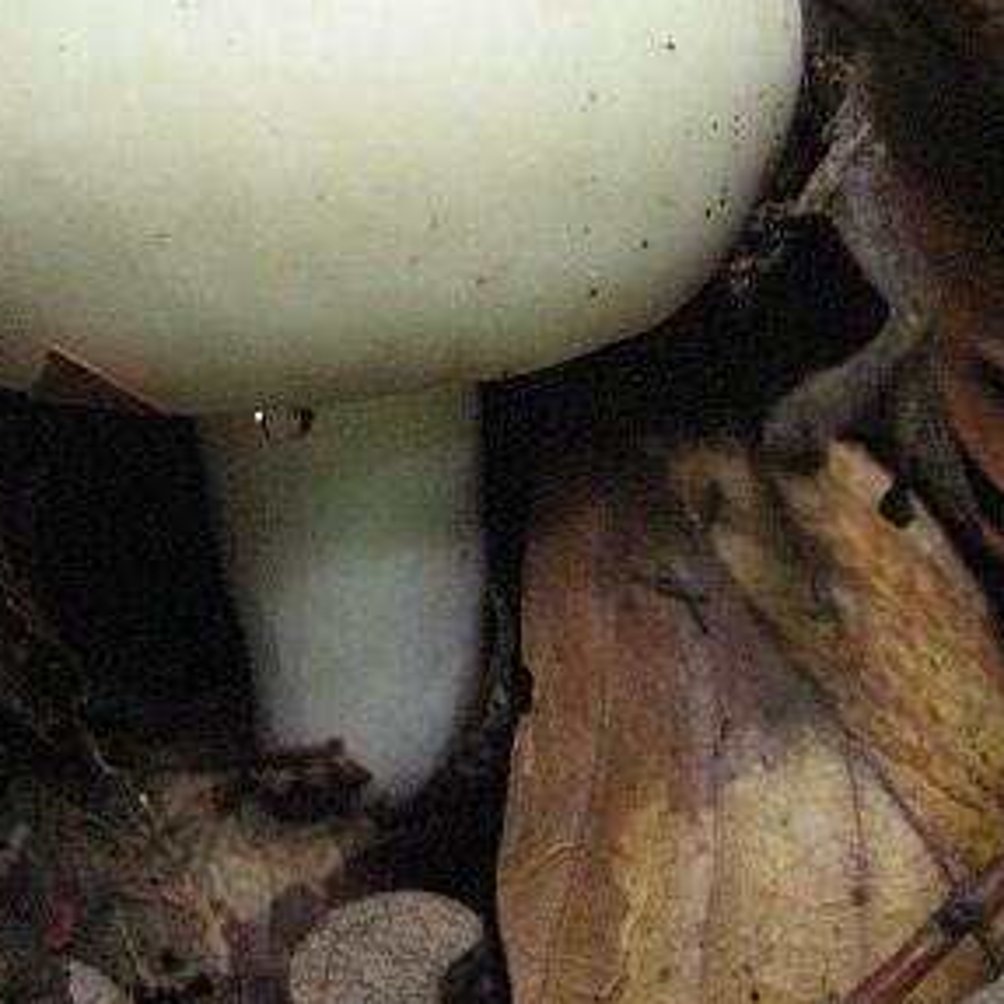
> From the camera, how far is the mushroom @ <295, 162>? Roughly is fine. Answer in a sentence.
The camera sees the mushroom @ <295, 162> at a depth of 13 cm.
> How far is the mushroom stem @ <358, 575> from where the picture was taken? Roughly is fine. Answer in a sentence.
The mushroom stem @ <358, 575> appears at a camera distance of 16 cm.
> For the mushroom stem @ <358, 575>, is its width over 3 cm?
no
